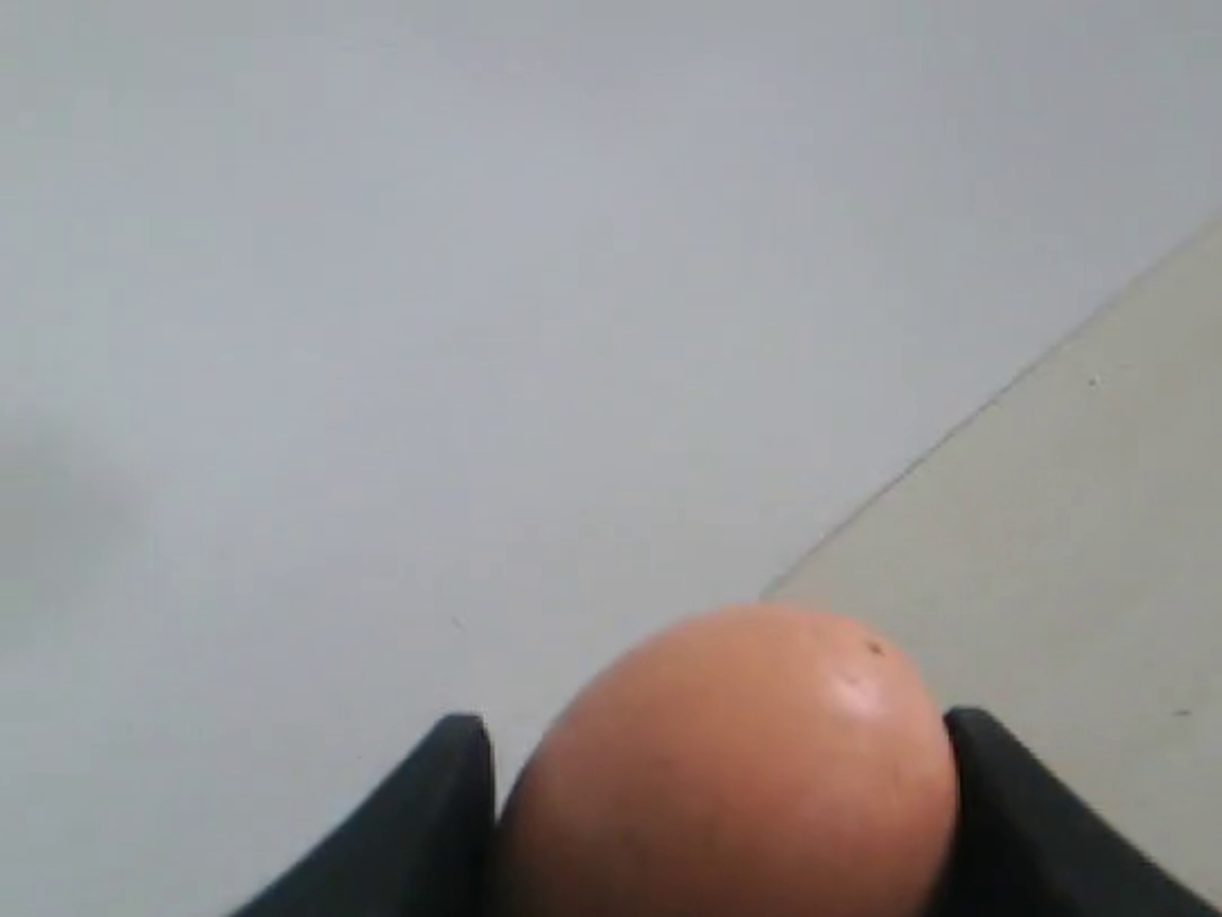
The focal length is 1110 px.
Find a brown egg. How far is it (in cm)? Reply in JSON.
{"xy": [719, 852], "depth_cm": 8.9}
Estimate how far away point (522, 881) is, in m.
0.098
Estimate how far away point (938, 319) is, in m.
0.453
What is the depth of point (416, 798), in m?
0.096
